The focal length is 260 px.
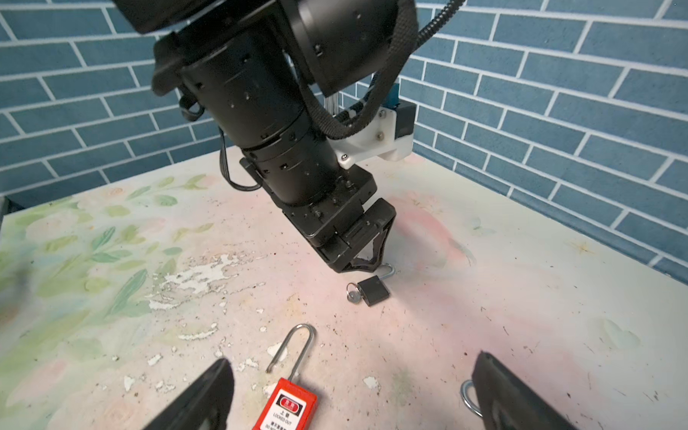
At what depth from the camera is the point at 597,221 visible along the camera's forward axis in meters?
0.41

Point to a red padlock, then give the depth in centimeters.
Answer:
[284, 411], 21.7 centimeters

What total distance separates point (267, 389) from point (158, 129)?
57.5 cm

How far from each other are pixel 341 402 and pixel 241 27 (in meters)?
0.28

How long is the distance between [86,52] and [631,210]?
0.91 metres

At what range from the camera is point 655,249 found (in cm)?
36.7

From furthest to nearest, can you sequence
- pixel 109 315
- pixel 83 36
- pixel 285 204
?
pixel 83 36 > pixel 109 315 > pixel 285 204

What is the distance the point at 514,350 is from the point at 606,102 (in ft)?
1.14

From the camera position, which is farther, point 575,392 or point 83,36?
point 83,36

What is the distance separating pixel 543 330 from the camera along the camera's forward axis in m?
0.29

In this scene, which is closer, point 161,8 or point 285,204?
point 161,8

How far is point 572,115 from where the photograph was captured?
15.24 inches

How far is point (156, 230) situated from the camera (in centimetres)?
41.4

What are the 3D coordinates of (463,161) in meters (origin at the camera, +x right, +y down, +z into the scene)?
(0.262, -0.109, 0.559)

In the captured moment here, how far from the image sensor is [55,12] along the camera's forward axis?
0.42m

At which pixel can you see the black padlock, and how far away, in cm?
[373,290], 31.9 cm

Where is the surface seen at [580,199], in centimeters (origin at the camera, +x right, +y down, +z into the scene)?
(39.1, -2.4, 41.7)

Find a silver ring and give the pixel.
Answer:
[466, 398]

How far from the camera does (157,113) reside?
0.56m

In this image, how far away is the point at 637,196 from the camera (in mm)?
361
